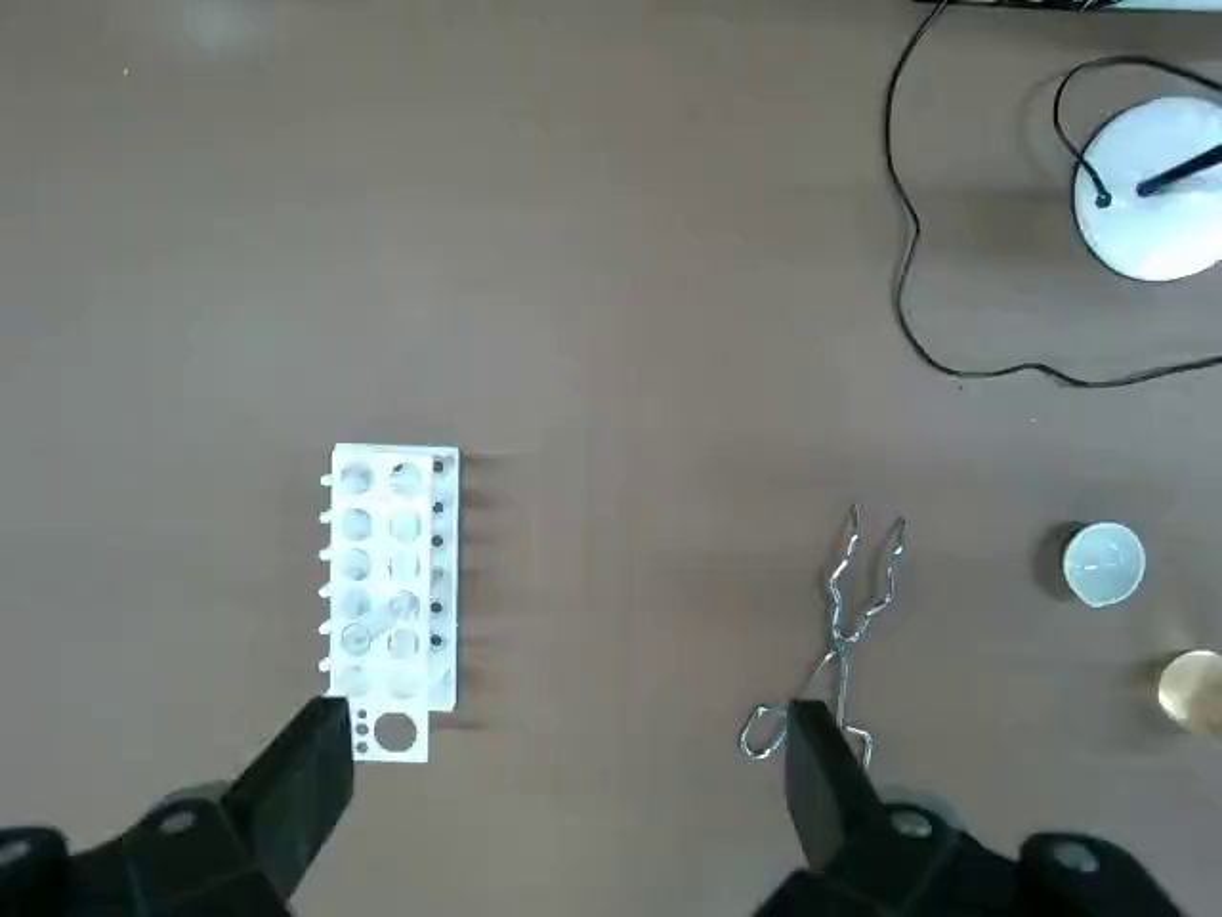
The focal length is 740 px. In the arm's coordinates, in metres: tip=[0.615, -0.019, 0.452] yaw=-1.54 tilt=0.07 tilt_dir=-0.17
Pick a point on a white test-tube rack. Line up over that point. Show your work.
White test-tube rack: pixel (390, 593)
Where the gripper would land: (606, 499)
Offset right in the image ≈ -0.150 m
Offset up in the image ≈ -0.056 m
Image right, in the arm's axes = (cos(yaw), sin(yaw)) = (cos(-1.54), sin(-1.54)) = (0.031, -1.000)
Image up, in the arm's axes = (-sin(yaw), cos(yaw)) = (1.000, 0.031)
Move = offset right × image right + offset up × image up = -0.150 × (0.031, -1.000) + (-0.056) × (1.000, 0.031) = (-0.061, 0.148) m
Target = tip + move = (0.615, -0.019) + (-0.061, 0.148) = (0.554, 0.129) m
Length of the move = √((-0.061)² + 0.148²) = 0.160 m
Already lined up (within 0.02 m)? 0.160 ≥ 0.02, so no
